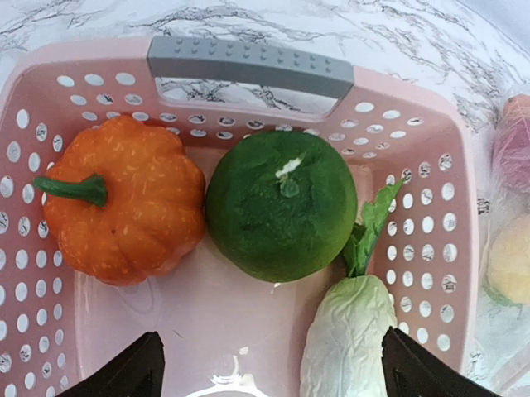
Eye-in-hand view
**Tell me which way, left or right, the TCP should go for the orange pumpkin.**
Left for the orange pumpkin.

**If we only count the gripper's forward direction, how far is the orange pumpkin from the fingertips?**
Something like 2.6 cm.

**State whether the whitish cabbage seen at (356, 314) appears left or right of the gripper.**
Pretty sure it's right.

**Need the left-right offset of the pink basket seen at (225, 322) wrt the fingertips.**
I'd say 2.7 cm to the left.

**What translation, sideways and vertical only, points the jaws at the green fruit?**
Approximately 0.4 cm to the right and 4.3 cm up.

**Tell me the distance from the camera to the whitish cabbage seen at (356, 314).**
The whitish cabbage seen at (356, 314) sits about 12.8 cm away.

**Estimate how much forward motion is left before the fingertips come level with the pink basket.**
About 4.8 cm.

